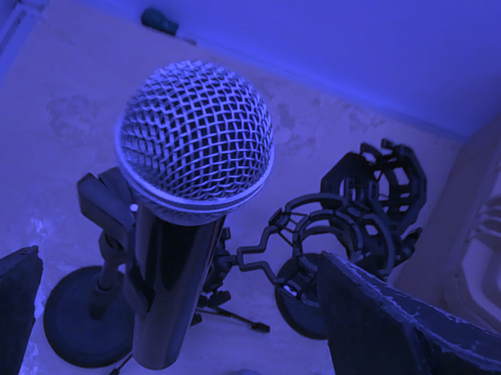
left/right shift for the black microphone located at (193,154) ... 0.2 inches right
